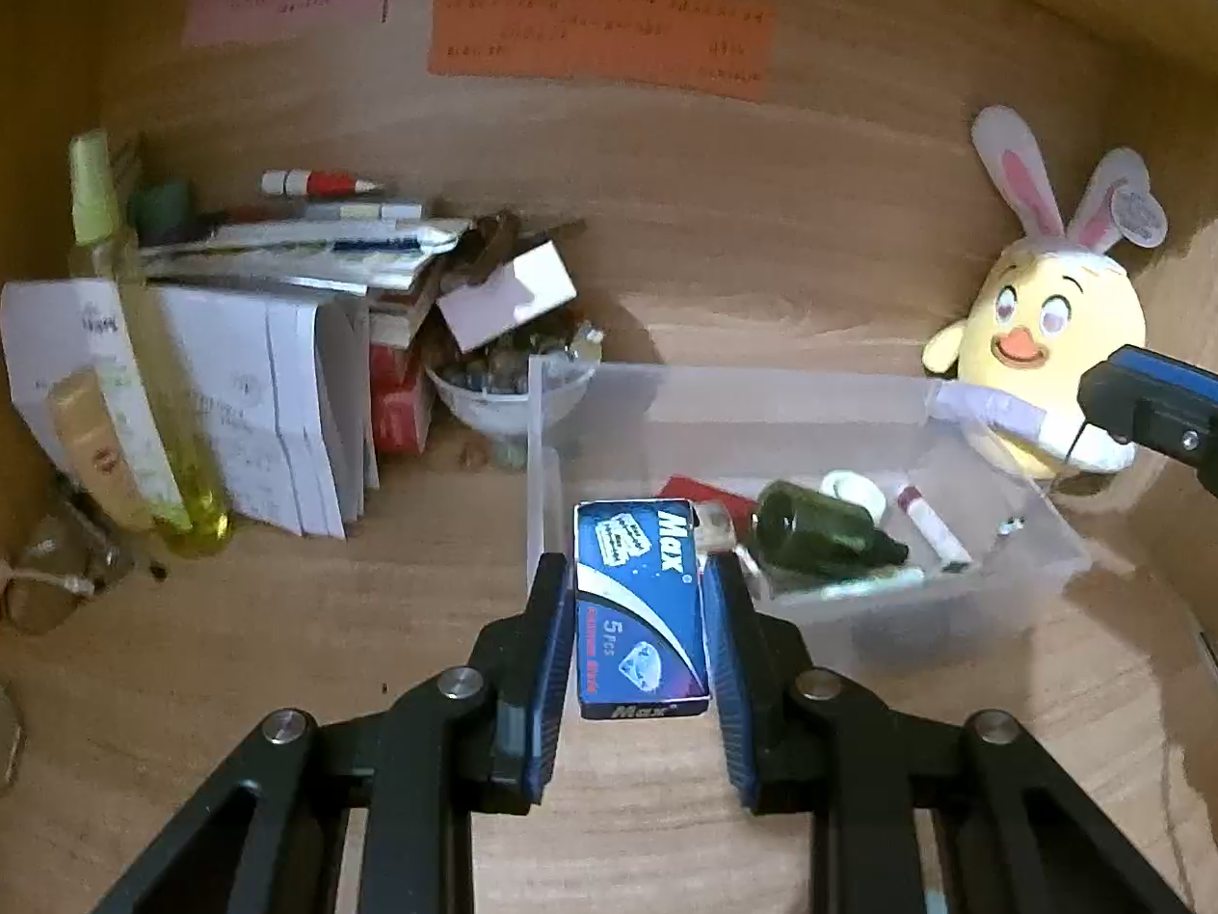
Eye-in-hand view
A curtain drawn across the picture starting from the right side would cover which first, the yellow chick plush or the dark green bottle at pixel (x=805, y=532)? The yellow chick plush.
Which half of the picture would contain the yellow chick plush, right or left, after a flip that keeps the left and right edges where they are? Right.
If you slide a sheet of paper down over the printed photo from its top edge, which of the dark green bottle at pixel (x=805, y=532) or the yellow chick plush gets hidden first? The yellow chick plush.
